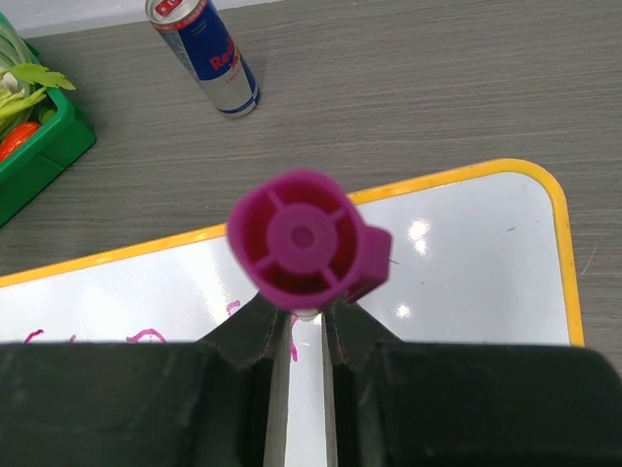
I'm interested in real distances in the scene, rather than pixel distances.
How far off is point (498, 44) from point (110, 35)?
18.71 inches

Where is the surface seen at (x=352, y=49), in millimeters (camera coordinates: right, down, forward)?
(44, -197, 420)

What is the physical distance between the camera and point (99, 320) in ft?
0.710

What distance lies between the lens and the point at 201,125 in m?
0.438

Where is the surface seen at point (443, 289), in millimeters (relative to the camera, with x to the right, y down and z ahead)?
(61, 26, 182)

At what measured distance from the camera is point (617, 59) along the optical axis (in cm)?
35.0

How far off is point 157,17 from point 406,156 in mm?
241

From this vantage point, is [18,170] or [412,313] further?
[18,170]

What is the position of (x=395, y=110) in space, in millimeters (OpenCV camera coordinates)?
(83, -120, 386)

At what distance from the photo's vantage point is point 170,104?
1.502ft

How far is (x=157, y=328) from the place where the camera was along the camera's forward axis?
212 mm

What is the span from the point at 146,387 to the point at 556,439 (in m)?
0.032

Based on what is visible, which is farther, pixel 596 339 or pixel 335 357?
pixel 596 339

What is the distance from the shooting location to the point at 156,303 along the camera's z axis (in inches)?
8.23

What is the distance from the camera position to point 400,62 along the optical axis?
40.1 cm

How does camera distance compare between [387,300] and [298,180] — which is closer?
[298,180]

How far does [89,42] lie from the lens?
52.6 cm

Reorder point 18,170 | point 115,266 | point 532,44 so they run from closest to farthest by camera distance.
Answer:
point 115,266, point 532,44, point 18,170

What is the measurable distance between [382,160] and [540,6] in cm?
22.1

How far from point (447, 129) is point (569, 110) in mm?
105

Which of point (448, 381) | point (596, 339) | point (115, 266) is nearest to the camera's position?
point (448, 381)

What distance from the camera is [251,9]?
18.62 inches

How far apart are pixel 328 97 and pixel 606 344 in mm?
322
